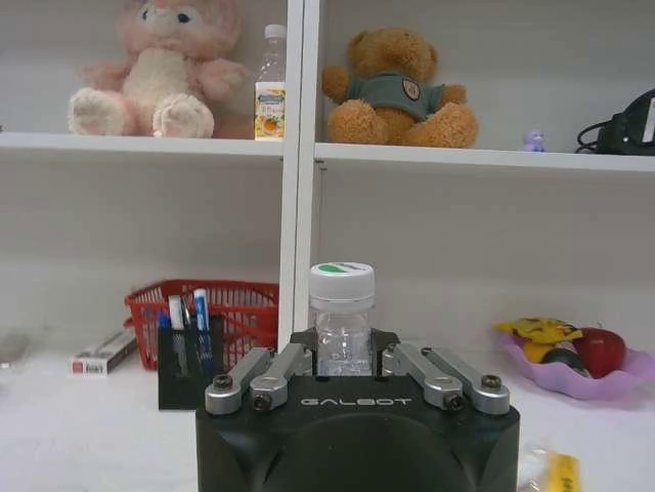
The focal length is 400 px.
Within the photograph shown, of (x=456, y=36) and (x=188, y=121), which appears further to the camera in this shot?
(x=456, y=36)

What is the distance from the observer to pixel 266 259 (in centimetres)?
75.8

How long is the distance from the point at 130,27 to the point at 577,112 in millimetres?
760

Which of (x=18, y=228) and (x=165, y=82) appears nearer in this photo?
(x=165, y=82)

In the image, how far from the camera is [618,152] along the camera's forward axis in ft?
1.866

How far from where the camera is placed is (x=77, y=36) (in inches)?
28.36

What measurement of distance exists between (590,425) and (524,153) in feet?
1.186

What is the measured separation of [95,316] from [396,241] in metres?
0.602

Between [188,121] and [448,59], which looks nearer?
[188,121]

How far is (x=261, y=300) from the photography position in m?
0.759

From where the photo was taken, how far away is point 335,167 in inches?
24.66

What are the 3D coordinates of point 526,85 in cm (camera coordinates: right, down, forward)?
(35.9, -28.8, 70.0)

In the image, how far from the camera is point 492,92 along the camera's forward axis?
2.310ft

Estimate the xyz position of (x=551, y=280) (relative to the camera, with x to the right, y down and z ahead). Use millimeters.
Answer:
(424, 57, 739)

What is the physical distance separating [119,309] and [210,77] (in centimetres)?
47.3

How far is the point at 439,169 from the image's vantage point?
1.913ft

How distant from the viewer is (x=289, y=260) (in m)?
0.515

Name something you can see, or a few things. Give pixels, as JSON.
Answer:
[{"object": "container", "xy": [342, 324]}]
